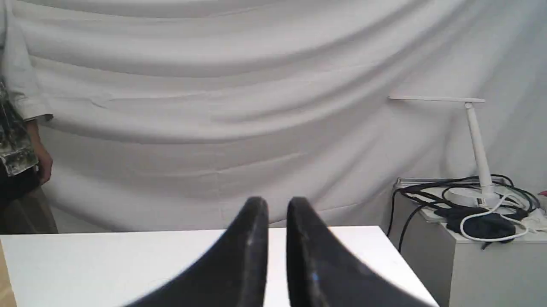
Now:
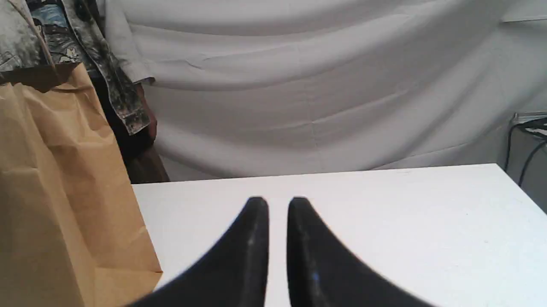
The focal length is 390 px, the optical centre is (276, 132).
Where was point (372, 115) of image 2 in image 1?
[275, 171]
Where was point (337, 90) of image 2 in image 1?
[245, 144]
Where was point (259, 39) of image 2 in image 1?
[171, 87]
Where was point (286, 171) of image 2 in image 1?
[186, 222]
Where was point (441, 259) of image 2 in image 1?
out of view
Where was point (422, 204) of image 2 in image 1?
hidden
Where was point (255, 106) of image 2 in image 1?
[161, 153]
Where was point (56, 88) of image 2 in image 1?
out of view
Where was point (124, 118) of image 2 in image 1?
[5, 157]
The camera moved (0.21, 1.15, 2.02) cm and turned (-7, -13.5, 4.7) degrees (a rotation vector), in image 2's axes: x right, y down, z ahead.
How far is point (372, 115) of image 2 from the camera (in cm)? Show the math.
In image 1: (275, 171)
Lens distortion: small
Corrected for the turn = (275, 171) rotated by (7, 13.5, -4.7) degrees = (370, 120)
Shift in y = 120 - 115 = 5 px, too small to triangulate
Depth by eye: about 110.8 cm
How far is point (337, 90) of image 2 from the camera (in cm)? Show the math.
In image 1: (245, 144)
Lens distortion: small
Corrected for the turn = (245, 144) rotated by (7, 13.5, -4.7) degrees = (337, 95)
Shift in y = 95 - 90 = 5 px, too small to triangulate
Depth by eye: about 106.0 cm
